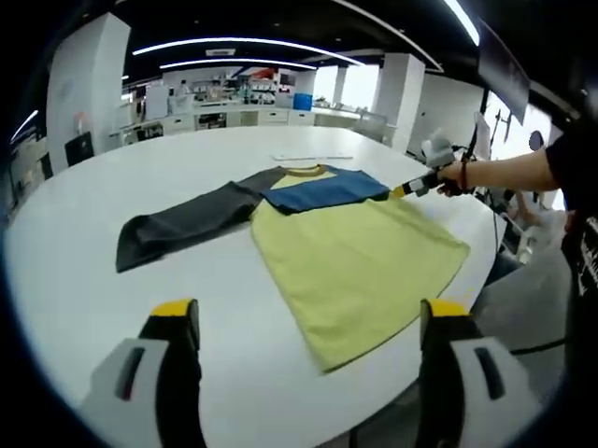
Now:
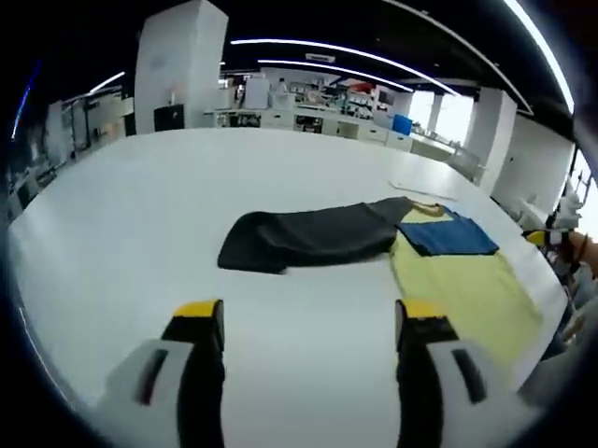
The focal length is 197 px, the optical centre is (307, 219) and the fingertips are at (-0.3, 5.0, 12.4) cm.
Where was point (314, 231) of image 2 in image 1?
[182, 219]
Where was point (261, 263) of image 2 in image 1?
[144, 258]
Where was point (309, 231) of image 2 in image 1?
[178, 221]
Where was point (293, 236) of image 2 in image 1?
[164, 229]
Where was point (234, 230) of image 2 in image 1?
[121, 237]
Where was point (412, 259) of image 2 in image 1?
[275, 220]
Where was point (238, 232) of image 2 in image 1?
[125, 238]
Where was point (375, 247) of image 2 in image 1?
[234, 219]
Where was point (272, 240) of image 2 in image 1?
[146, 236]
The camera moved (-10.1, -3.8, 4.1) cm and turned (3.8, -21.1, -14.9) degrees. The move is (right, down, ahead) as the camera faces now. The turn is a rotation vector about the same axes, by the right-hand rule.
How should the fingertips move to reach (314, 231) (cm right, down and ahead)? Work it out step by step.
Match in image 1: (182, 219)
Lens distortion: too large to triangulate
Depth ≈ 29.6 cm
Right of the camera = (x - centre x) * depth / focal length = (314 - 307) * 29.6 / 197 = 1.1 cm
Down from the camera = (y - centre y) * depth / focal length = (231 - 219) * 29.6 / 197 = 1.8 cm
From the fingertips = (right, down, depth) - fingertips = (1.1, 1.8, 29.6) - (-0.3, 5.0, 12.4) = (1.4, -3.2, 17.2) cm
Is that point where the fingertips would close? no
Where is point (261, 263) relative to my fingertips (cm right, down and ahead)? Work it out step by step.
Match in image 1: (144, 258)
Lens distortion: too large to triangulate
Depth ≈ 23.6 cm
Right of the camera ≈ -5.7 cm
Down from the camera ≈ 5.5 cm
From the fingertips = (right, down, depth) - fingertips = (-5.7, 5.5, 23.6) - (-0.3, 5.0, 12.4) = (-5.4, 0.5, 11.2) cm
Is that point where the fingertips would close? no
